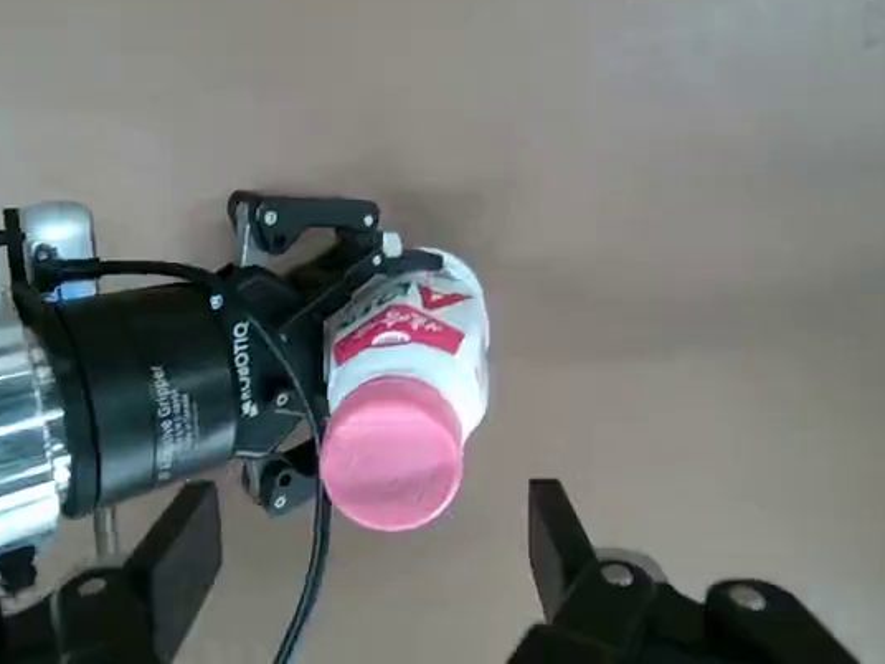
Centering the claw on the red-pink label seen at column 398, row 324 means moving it 3 mm right and 27 mm up.
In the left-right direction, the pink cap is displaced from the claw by 2 mm right.
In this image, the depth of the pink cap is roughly 177 mm.
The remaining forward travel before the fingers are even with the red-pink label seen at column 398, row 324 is 73 mm.
